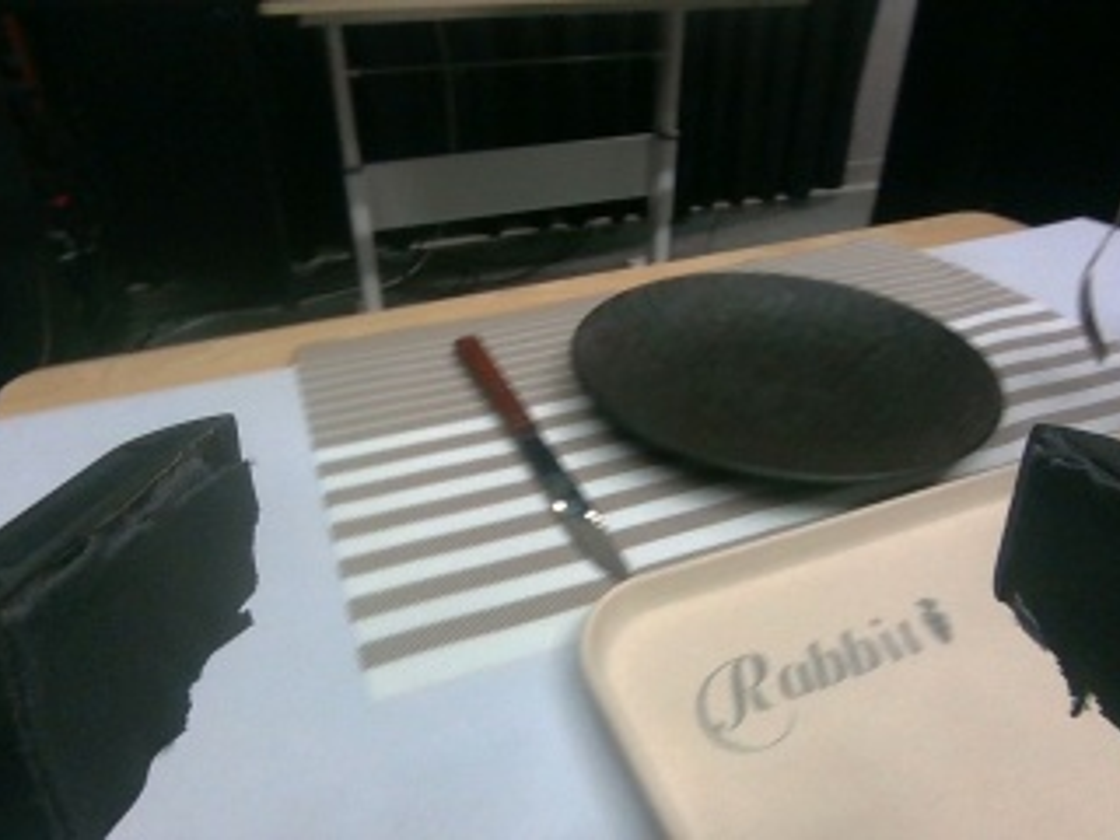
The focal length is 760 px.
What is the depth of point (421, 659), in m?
0.256
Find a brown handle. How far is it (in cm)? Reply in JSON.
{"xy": [474, 351], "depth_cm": 42.0}
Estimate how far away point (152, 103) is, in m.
1.555
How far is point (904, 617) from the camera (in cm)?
26.4
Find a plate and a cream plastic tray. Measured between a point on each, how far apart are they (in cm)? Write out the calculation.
Plate: at (782, 376), depth: about 39.5 cm
Cream plastic tray: at (834, 698), depth: about 23.8 cm
Gap across the image: about 11.5 cm
Depth gap = 39.5 - 23.8 = 15.7 cm
Distance = sqrt(gap across the image^2 + depth gap^2) = sqrt(11.5^2 + 15.7^2) = 19.5 cm
